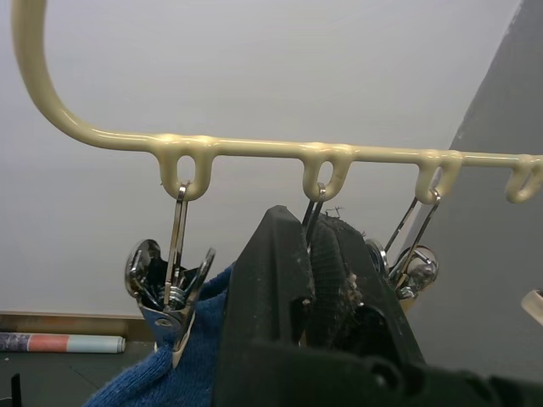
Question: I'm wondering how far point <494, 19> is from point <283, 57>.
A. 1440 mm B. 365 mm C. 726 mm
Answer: B

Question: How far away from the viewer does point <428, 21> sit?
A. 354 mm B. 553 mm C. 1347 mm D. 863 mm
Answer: B

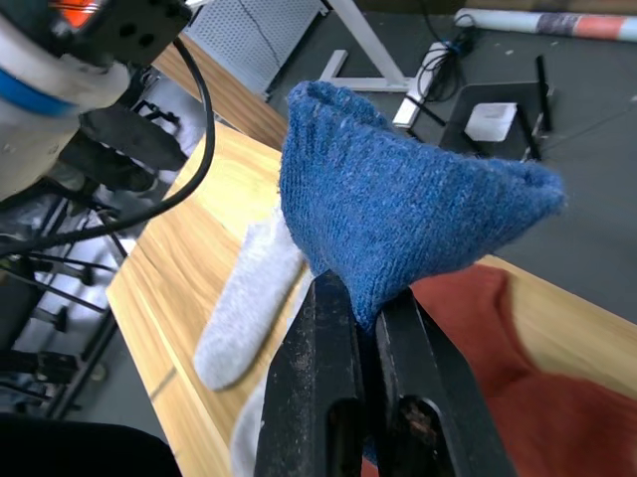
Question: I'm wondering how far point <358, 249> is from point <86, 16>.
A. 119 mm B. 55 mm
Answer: A

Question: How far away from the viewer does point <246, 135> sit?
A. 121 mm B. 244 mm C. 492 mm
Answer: C

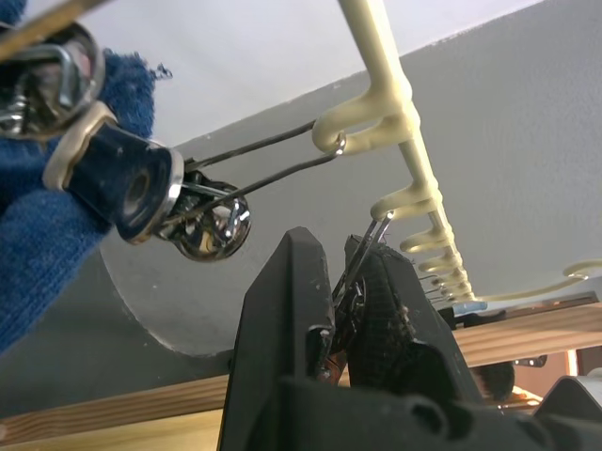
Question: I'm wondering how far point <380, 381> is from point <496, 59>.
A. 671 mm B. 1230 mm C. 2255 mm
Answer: A

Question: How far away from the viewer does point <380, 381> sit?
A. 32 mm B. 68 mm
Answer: B

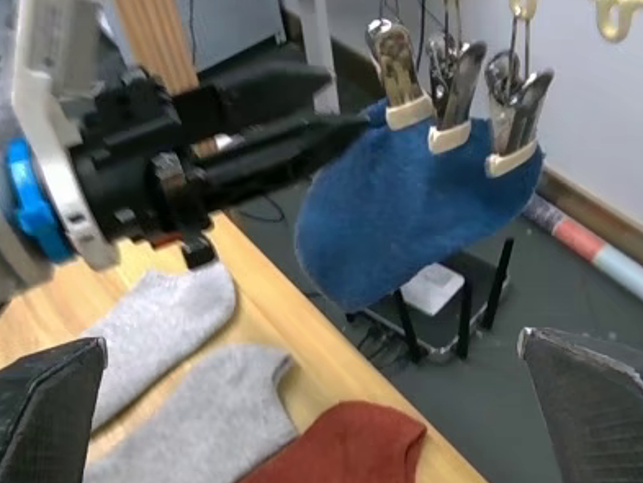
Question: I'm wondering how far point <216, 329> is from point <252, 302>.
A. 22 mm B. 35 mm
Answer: B

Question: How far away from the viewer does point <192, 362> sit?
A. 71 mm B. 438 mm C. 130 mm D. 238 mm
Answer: B

